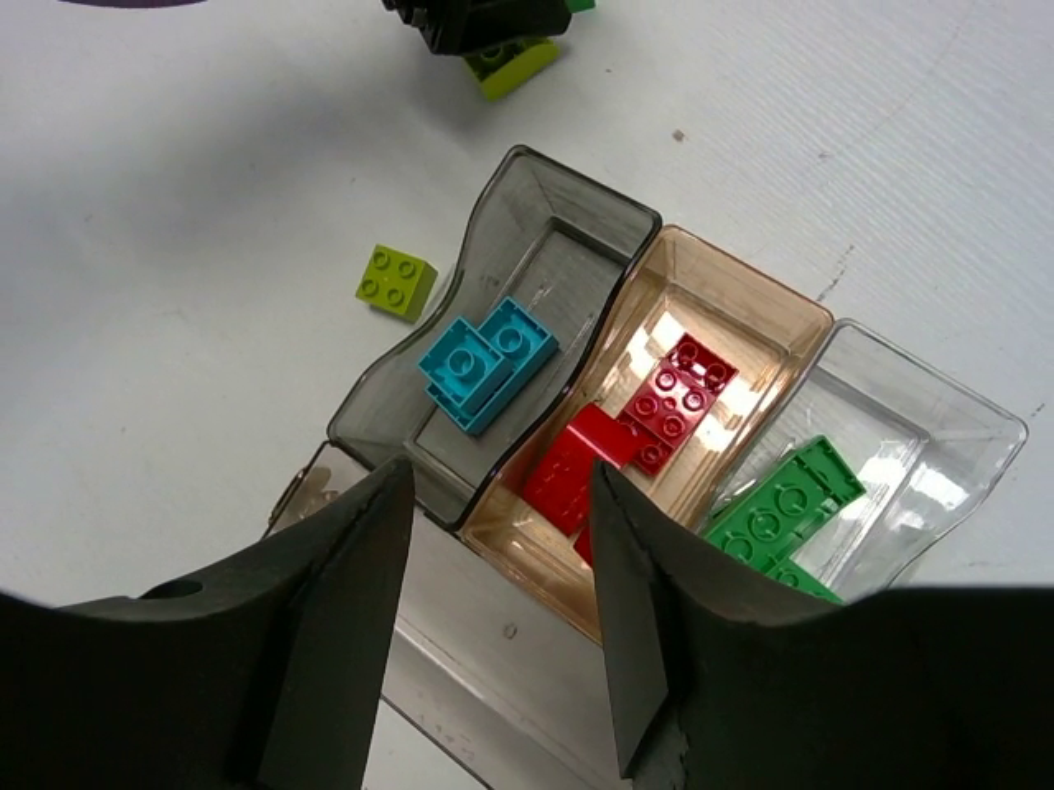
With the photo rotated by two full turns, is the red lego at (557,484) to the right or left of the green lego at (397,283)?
right
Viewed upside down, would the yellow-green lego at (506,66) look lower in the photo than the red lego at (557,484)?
yes
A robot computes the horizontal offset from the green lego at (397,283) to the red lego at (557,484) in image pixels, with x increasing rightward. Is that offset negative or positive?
positive
